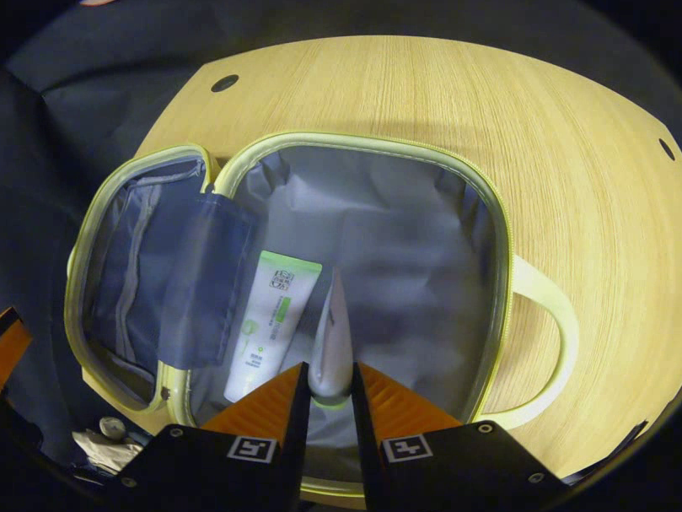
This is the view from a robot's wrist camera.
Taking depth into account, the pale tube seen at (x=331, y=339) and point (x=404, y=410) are 5.6 centimeters apart.
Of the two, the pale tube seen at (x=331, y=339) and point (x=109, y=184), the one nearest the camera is the pale tube seen at (x=331, y=339).
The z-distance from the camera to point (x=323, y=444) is 18.7 centimeters.
